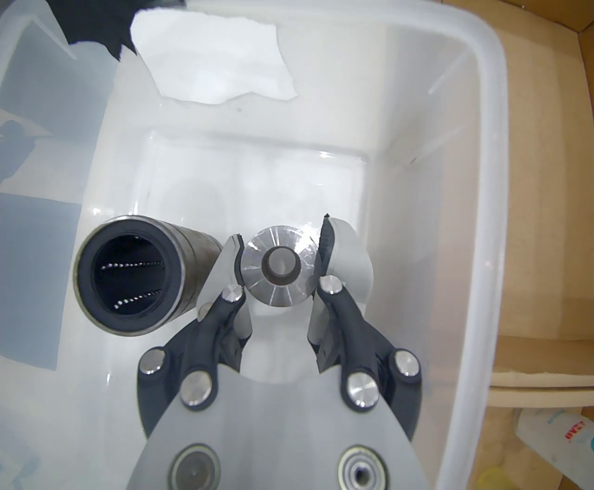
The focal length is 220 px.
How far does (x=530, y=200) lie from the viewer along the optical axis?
0.528 feet

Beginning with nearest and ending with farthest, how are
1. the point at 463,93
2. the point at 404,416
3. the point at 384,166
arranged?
the point at 404,416 < the point at 463,93 < the point at 384,166

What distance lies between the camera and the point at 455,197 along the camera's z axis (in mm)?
79

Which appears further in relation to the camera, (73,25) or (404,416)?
(73,25)

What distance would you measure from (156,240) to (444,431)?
0.411 feet

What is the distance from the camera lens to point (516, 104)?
16.7 centimetres

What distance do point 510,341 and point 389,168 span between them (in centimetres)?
14.6

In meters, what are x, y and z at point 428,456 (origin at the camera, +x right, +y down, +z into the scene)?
(0.047, 0.076, 0.069)

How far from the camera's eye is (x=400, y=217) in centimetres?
11.7

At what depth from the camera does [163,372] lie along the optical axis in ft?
0.21

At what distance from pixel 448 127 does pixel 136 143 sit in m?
0.20

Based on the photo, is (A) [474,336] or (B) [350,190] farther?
(B) [350,190]

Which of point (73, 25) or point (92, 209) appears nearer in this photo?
point (73, 25)

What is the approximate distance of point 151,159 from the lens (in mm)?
165

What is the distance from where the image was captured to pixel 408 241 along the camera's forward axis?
0.11 meters

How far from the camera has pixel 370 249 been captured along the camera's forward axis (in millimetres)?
154

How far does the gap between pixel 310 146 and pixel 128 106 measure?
0.420 feet

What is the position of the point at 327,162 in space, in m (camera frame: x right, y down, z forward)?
(0.027, -0.055, 0.166)

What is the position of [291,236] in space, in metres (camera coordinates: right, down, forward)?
(0.000, 0.000, 0.111)

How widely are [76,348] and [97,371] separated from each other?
0.91 inches

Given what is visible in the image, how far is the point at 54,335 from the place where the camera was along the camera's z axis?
0.499 ft

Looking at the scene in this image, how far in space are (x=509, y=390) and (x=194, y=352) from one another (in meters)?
0.13

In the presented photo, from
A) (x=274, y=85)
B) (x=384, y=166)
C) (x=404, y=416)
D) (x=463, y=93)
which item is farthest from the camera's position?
(x=384, y=166)
